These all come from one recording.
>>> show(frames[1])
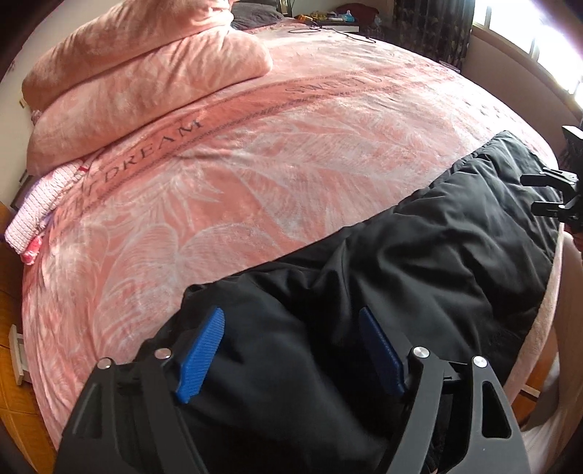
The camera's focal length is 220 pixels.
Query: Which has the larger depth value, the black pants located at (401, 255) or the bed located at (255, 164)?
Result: The bed.
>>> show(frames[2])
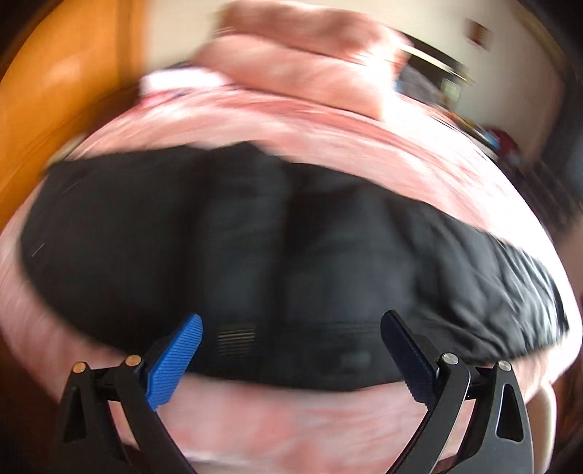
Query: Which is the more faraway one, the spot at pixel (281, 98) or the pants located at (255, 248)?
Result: The spot at pixel (281, 98).
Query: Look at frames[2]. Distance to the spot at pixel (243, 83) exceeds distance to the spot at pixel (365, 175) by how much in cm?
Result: 21.4 centimetres.
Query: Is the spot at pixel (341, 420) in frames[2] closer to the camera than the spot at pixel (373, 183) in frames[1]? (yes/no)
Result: Yes.
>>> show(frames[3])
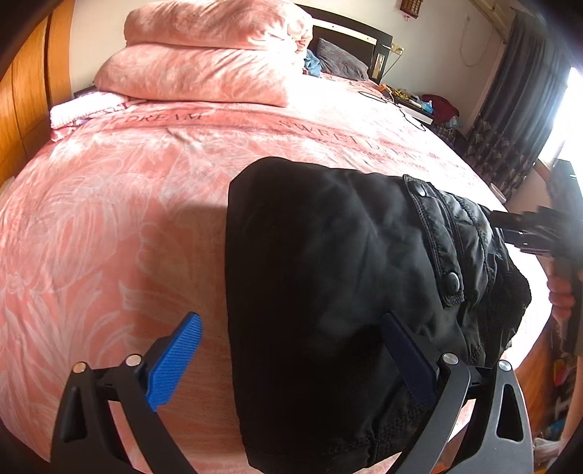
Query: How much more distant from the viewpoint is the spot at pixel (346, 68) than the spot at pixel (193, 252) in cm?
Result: 93.8 centimetres.
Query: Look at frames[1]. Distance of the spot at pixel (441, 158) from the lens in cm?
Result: 25.3 centimetres.
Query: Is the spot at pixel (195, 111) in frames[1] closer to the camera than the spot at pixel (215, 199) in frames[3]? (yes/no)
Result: No.
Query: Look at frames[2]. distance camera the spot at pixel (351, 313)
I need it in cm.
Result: 14.3 centimetres.
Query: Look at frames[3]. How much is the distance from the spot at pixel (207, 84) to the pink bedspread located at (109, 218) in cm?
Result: 43.7 centimetres.
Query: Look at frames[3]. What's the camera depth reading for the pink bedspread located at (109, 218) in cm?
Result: 20.2 centimetres.
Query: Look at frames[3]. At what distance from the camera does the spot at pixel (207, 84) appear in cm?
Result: 42.2 centimetres.
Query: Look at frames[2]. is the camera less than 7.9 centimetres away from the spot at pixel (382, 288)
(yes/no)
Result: No.
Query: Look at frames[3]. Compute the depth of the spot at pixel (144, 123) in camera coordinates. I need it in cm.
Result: 35.8 centimetres.
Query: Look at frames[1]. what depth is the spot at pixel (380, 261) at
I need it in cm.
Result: 15.5 centimetres.
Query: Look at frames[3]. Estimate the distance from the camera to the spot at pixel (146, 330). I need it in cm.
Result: 14.9 centimetres.
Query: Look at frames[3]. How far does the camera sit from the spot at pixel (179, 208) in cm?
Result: 23.4 centimetres.
